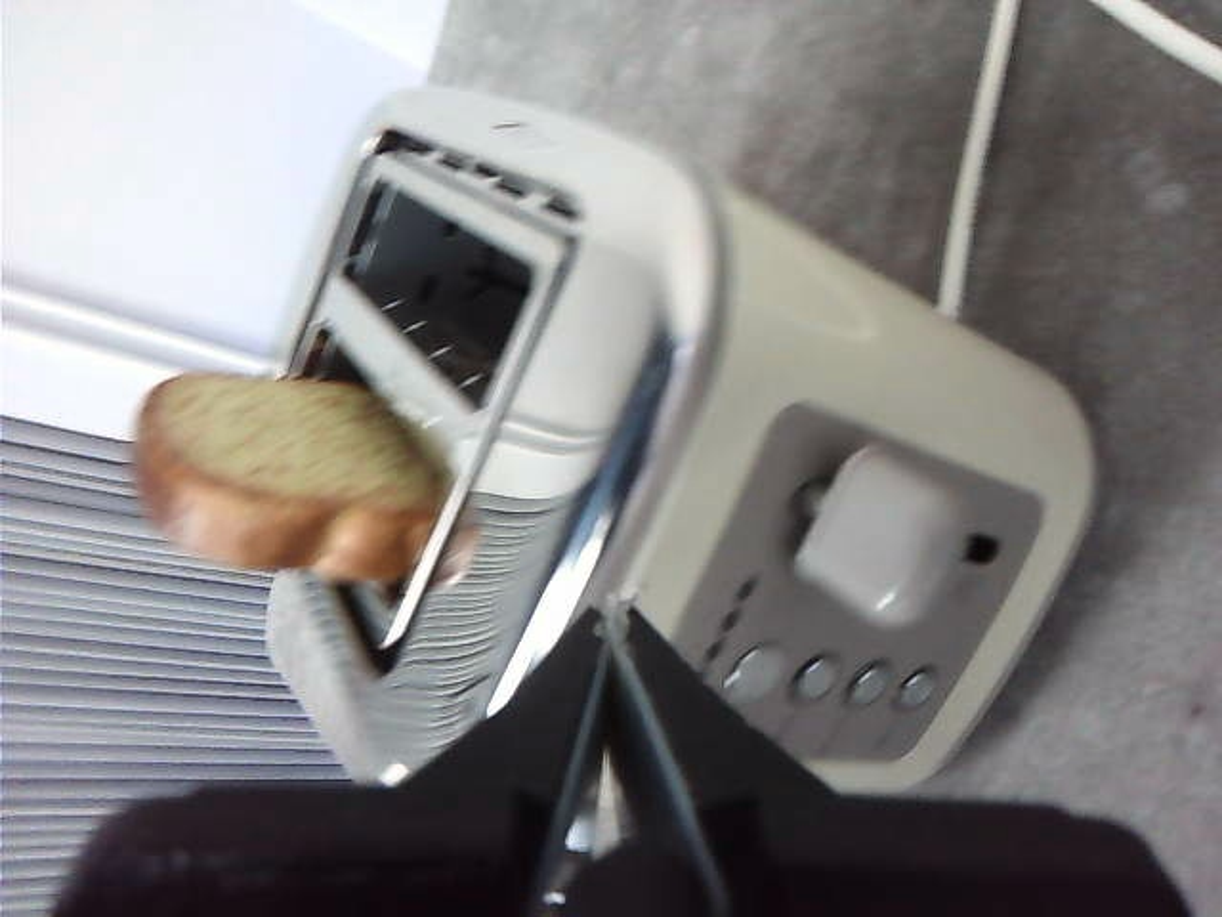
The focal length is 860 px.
Q1. For my lab report, what is the width of the button?
A1. 0.028 meters

Q2. Which sits further from the lens, the bread or the button?
A2. the bread

